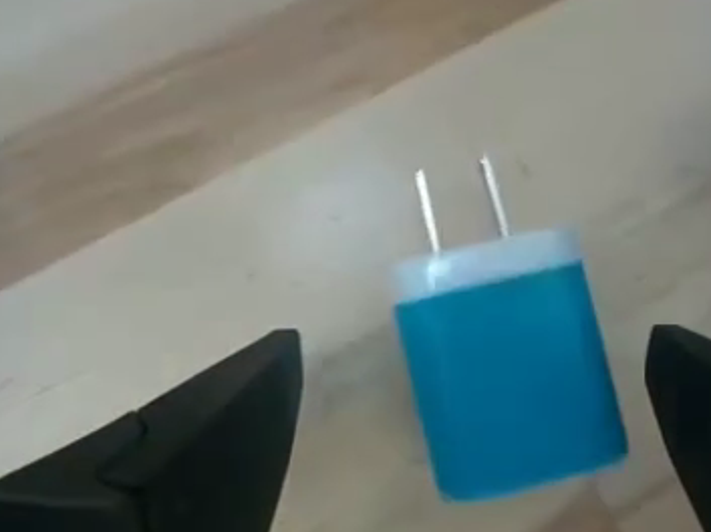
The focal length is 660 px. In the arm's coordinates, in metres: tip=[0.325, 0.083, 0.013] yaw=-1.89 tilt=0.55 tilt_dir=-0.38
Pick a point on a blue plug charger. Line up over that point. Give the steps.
Blue plug charger: pixel (510, 367)
Where the gripper would land: (484, 356)
Gap right in the image ~ 0.003 m
Gap up in the image ~ -0.002 m
Image right, in the arm's axes = (cos(yaw), sin(yaw)) = (cos(-1.89), sin(-1.89)) = (-0.314, -0.949)
Image up, in the arm's axes = (-sin(yaw), cos(yaw)) = (0.949, -0.314)
Move = gap right * image right + gap up * image up = 0.003 * (-0.314, -0.949) + (-0.002) * (0.949, -0.314) = (-0.003, -0.002) m
Target = tip + move = (0.325, 0.083) + (-0.003, -0.002) = (0.322, 0.081) m
Length of the move = sqrt((-0.003)**2 + (-0.002)**2) = 0.004 m
Lined up before the move (within 0.02 m)? 0.004 < 0.02, so yes
